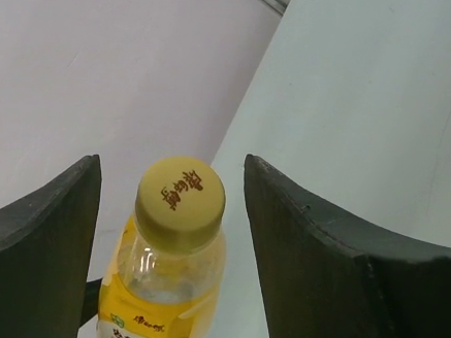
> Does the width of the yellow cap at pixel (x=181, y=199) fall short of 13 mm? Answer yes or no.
No.
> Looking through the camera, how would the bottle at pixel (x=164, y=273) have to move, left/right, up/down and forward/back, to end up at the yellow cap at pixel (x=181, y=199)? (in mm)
Right by 6 mm; up by 36 mm; back by 29 mm.
